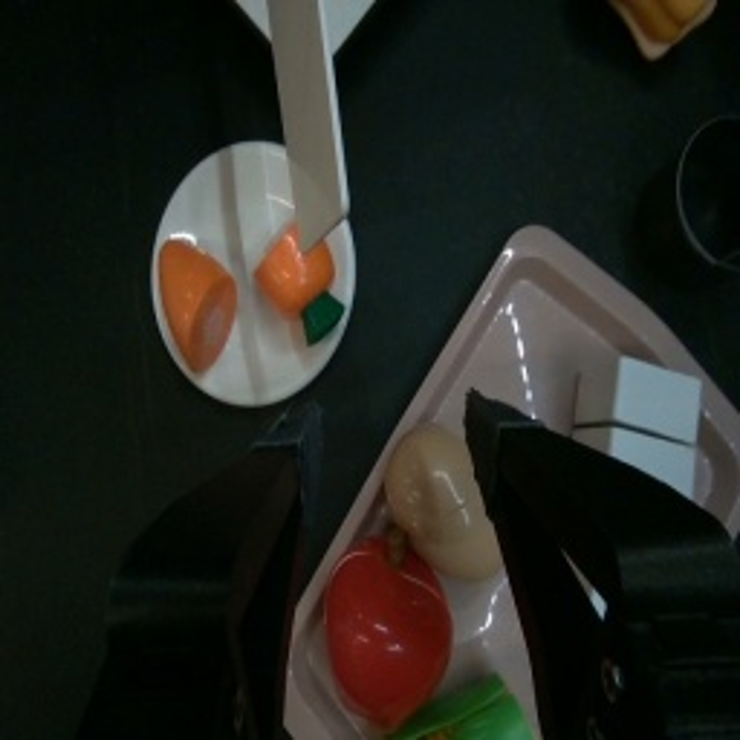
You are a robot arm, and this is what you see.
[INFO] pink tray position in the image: (550, 304)
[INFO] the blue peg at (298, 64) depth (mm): No blue peg visible
